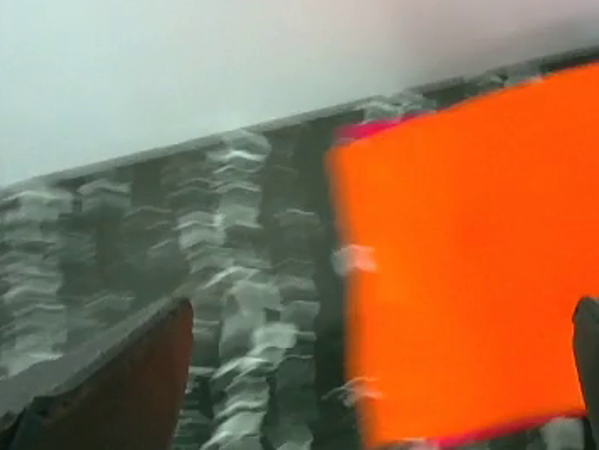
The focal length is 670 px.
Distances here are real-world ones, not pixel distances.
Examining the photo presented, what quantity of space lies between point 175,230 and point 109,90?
0.13 meters

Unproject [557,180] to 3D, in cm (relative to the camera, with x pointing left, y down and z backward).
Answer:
(-17.1, -2.9, -42.5)

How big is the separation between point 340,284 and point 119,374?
1.344 feet

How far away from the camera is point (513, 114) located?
1.487 ft

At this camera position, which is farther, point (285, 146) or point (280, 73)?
point (285, 146)

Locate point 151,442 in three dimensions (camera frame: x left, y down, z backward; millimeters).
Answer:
(27, 41, -129)

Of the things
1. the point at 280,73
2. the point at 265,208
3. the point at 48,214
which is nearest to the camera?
the point at 280,73

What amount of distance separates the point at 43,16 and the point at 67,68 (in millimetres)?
61

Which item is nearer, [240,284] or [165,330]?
[165,330]

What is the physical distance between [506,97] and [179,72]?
9.51 inches

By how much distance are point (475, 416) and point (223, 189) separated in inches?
11.49

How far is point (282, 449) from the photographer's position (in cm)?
49.7

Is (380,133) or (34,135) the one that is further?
(34,135)

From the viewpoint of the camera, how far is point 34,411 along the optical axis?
9.0cm

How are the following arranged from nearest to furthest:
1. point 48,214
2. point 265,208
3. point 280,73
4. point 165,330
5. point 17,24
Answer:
point 165,330
point 17,24
point 280,73
point 265,208
point 48,214

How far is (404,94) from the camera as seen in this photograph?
0.54 m

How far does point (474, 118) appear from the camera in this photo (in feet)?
1.51

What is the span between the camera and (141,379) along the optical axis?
0.407ft

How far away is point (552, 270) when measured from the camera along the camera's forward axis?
408mm

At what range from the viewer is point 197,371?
1.777ft

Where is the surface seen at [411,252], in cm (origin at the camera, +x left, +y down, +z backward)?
(-7.6, 1.8, -44.6)

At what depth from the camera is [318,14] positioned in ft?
1.47

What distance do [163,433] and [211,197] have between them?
45.6cm
